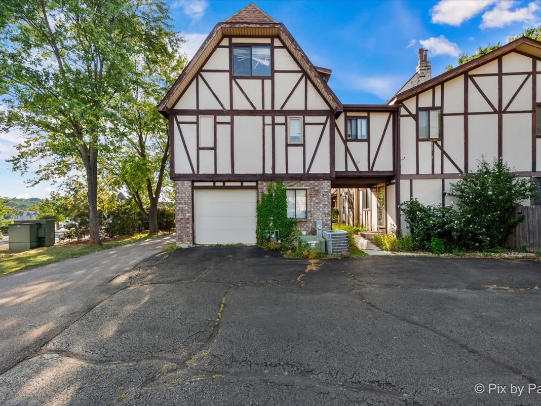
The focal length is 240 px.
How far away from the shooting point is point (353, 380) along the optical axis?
8.81 ft

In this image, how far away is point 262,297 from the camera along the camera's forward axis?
520 centimetres

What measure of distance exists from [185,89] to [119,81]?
508cm

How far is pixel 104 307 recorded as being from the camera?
5012 millimetres

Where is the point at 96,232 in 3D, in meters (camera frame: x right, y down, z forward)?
(-9.97, 1.72, 14.32)

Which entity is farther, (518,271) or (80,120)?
(80,120)

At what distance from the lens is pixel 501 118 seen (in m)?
10.5

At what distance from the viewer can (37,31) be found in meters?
12.3

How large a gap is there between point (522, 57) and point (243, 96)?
12.7 meters

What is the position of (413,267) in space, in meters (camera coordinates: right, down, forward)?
(4.45, 2.00, 7.28)

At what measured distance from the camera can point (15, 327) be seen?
14.7 feet

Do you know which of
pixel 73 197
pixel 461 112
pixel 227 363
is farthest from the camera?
pixel 73 197

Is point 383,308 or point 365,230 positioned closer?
point 383,308

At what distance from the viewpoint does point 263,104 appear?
11.0 metres

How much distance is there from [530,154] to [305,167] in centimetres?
1017

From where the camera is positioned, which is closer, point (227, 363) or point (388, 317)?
point (227, 363)

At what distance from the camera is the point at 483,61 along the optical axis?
10442mm

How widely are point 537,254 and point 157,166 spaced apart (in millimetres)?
22096

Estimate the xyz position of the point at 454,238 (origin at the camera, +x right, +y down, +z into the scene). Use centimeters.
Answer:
(745, 143, 937)

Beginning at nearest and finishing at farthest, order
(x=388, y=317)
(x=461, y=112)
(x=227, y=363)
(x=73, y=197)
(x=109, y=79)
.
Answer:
1. (x=227, y=363)
2. (x=388, y=317)
3. (x=461, y=112)
4. (x=109, y=79)
5. (x=73, y=197)

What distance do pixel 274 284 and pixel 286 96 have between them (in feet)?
27.9

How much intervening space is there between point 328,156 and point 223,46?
682cm

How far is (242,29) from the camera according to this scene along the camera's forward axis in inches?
416
